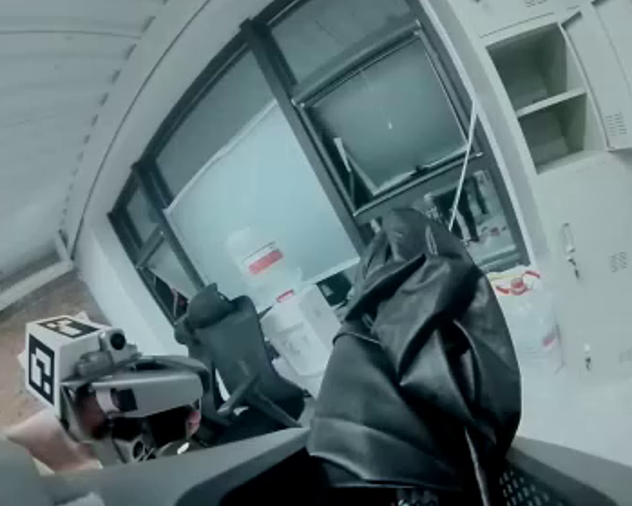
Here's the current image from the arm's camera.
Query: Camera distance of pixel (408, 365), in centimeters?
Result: around 8.3 cm
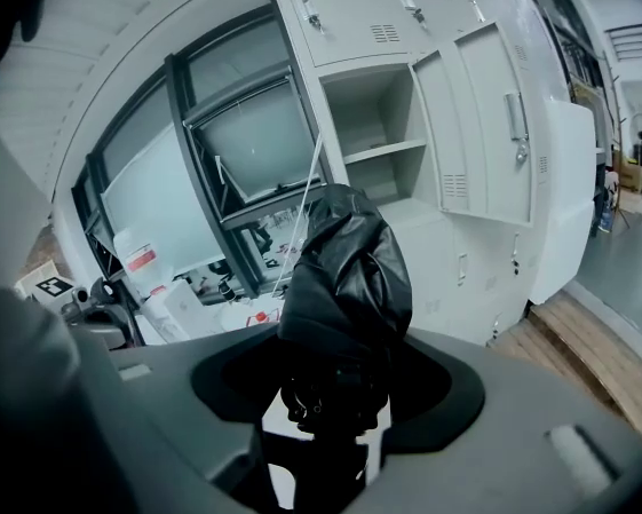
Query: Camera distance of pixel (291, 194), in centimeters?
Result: around 108.9 cm
